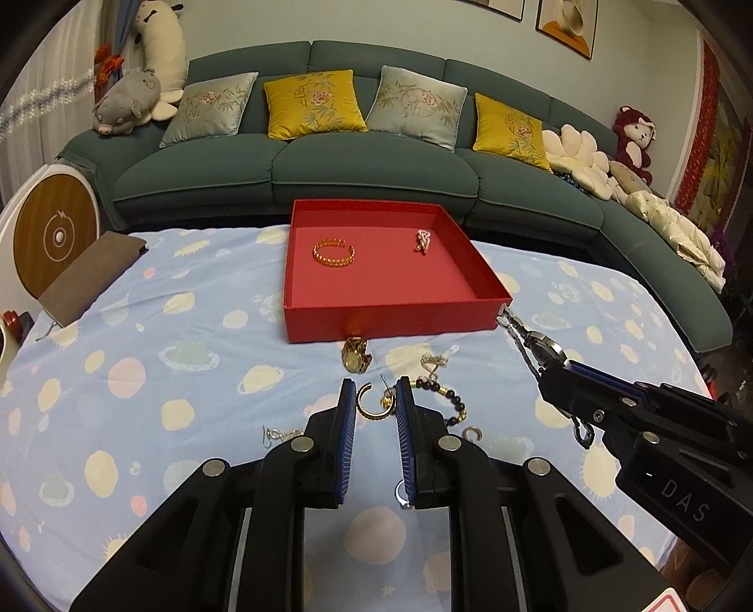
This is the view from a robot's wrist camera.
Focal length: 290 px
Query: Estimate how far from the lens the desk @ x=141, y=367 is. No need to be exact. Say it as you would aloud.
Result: Twenty-three centimetres
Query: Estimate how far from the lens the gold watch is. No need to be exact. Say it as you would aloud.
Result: Twenty-seven centimetres
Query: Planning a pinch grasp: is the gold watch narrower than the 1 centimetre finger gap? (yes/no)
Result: No
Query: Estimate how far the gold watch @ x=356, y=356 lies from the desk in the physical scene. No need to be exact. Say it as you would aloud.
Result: Twenty-three centimetres
